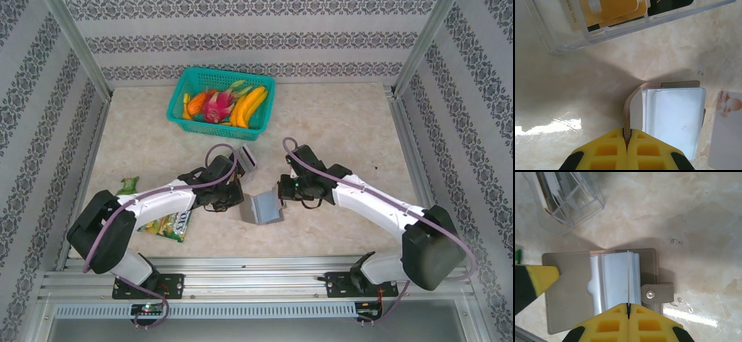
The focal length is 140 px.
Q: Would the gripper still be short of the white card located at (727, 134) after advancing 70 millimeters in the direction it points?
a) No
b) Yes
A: a) No
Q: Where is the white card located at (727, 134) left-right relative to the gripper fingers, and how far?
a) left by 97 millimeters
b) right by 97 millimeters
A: b) right by 97 millimeters
